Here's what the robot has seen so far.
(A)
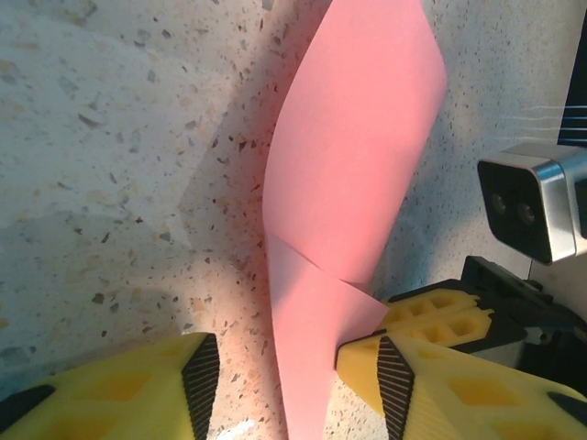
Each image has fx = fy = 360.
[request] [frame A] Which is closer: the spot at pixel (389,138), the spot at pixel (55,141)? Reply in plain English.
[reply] The spot at pixel (55,141) sits closer.
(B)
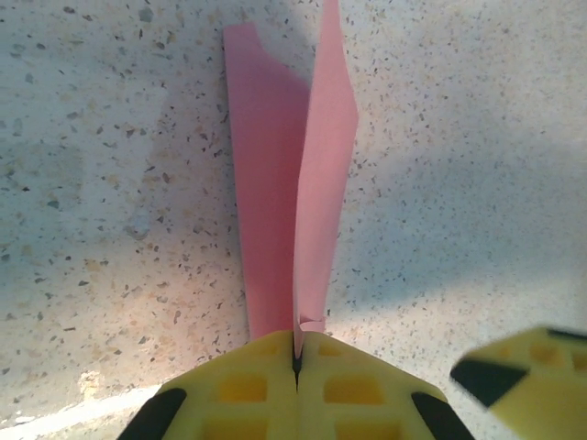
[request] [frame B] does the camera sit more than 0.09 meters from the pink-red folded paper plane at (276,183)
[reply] yes
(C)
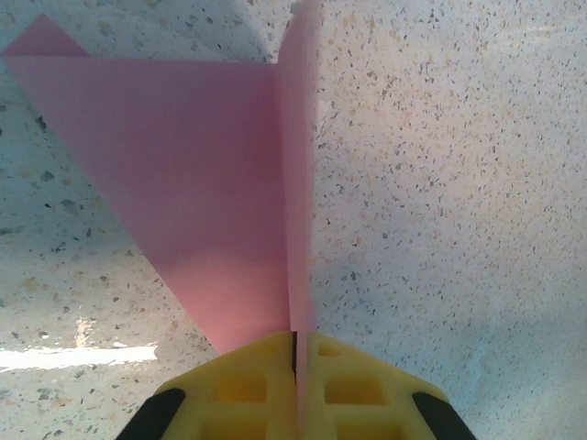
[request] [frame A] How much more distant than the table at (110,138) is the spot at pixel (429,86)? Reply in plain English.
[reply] by 0.11 meters
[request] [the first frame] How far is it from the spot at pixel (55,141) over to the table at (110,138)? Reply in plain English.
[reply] roughly 0.01 meters
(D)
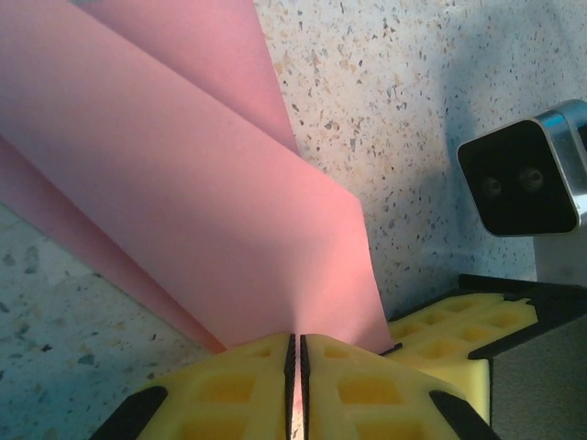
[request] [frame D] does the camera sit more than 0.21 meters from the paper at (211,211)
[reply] no
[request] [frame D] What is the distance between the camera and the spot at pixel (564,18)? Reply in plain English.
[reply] Estimated at 0.24 meters.
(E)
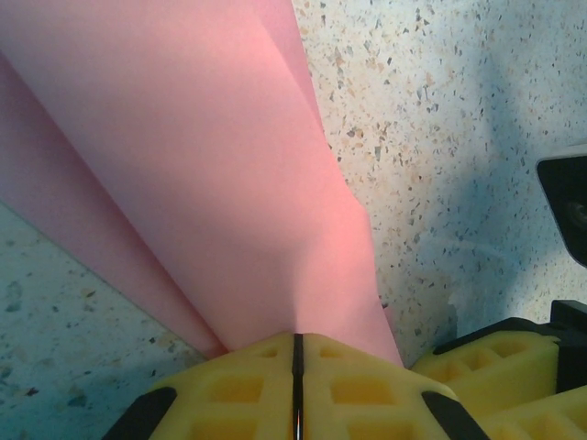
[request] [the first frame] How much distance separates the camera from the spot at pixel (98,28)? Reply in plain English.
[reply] 0.07 meters, roughly.
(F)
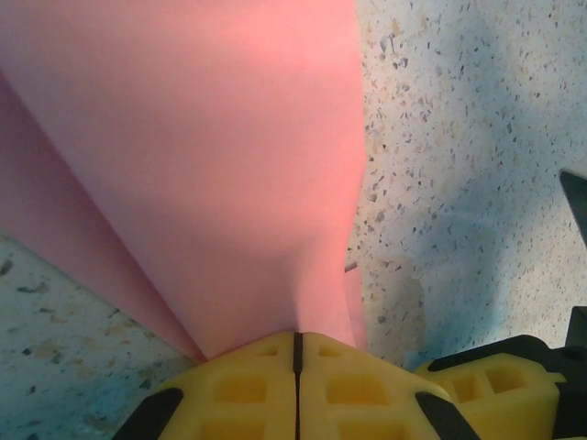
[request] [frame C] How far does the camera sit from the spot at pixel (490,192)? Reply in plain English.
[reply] It's 0.23 meters away.
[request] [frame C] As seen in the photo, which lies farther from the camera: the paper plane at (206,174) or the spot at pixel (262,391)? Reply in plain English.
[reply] The paper plane at (206,174), I'd say.
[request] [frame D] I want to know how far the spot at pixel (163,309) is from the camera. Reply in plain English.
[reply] Approximately 0.08 meters.
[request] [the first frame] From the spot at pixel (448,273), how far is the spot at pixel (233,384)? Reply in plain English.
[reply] 0.20 meters
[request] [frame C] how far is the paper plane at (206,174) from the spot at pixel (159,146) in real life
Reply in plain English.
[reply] About 0.02 meters apart.
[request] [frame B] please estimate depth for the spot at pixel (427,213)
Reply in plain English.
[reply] It's about 0.22 meters away.
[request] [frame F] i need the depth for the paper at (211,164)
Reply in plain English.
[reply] 0.07 meters, roughly.
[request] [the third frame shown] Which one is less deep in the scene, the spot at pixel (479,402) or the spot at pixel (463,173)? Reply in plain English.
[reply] The spot at pixel (463,173) sits closer.
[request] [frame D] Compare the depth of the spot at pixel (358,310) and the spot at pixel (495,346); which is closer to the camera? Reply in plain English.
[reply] The spot at pixel (495,346) sits closer.
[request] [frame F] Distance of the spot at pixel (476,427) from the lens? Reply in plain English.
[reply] It's roughly 0.10 meters from the lens.
